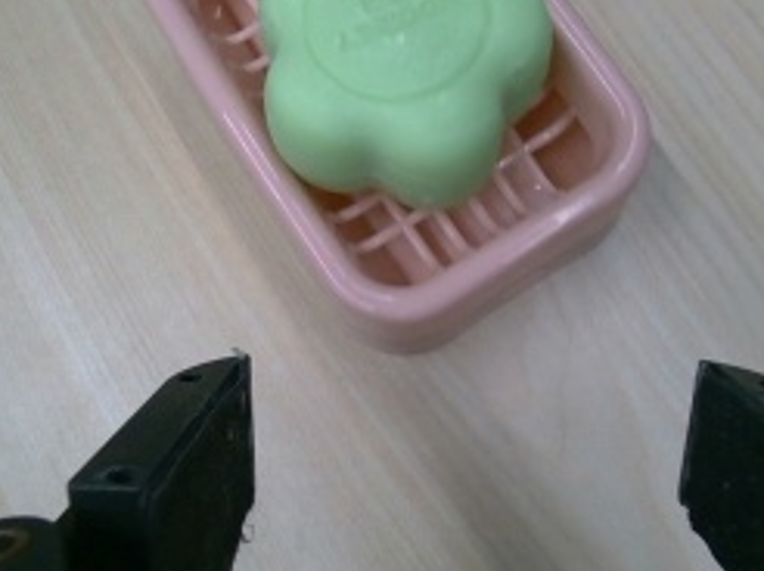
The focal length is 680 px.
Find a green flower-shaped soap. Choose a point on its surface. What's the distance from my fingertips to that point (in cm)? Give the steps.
Where the fingertips would meet: at (456, 389), depth ~ 11.2 cm
Green flower-shaped soap: at (411, 57), depth ~ 13.7 cm
Forward = object depth - fingertip depth = 13.7 - 11.2 = 2.5 cm
Right of the fingertips ~ -0.7 cm
Down from the fingertips ~ -6.6 cm
Total distance = sqrt(forward**2 + right**2 + down**2) = sqrt(2.5**2 + (-0.7)**2 + (-6.6)**2) = 7.1 cm
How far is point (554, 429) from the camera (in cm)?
17.6
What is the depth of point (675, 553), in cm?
17.0
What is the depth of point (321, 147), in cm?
14.1
